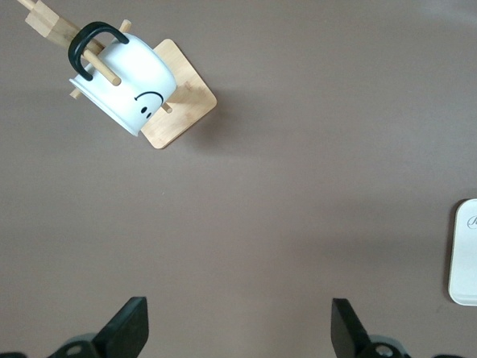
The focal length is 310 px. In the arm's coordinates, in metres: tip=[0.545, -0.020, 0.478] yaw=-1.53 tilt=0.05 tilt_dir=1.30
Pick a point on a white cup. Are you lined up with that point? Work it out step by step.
White cup: at (148, 82)
Where the gripper would land: (266, 209)
Error right in the picture ≈ -0.125 m
Error up in the picture ≈ 0.182 m
Picture right, in the arm's axes = (cos(yaw), sin(yaw)) = (cos(-1.53), sin(-1.53)) = (0.041, -0.999)
Picture up, in the arm's axes = (-sin(yaw), cos(yaw)) = (0.999, 0.041)
Move = error right × picture right + error up × picture up = -0.125 × (0.041, -0.999) + 0.182 × (0.999, 0.041) = (0.177, 0.132) m
Goal = tip + move = (0.545, -0.020) + (0.177, 0.132) = (0.722, 0.112) m
Distance to move = √(0.177² + 0.132²) = 0.221 m
Lined up (within 0.02 m)? 0.221 ≥ 0.02, so no
